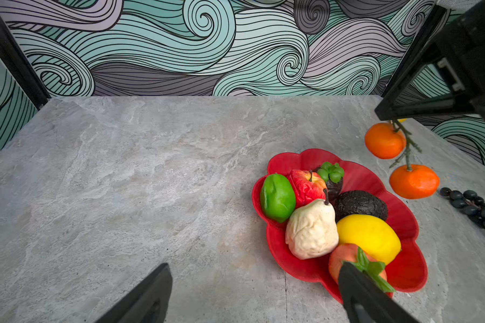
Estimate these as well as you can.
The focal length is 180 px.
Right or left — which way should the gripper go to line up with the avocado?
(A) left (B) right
(B) right
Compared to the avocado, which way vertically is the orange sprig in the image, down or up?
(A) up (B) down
(A) up
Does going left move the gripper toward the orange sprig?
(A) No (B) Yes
(A) No
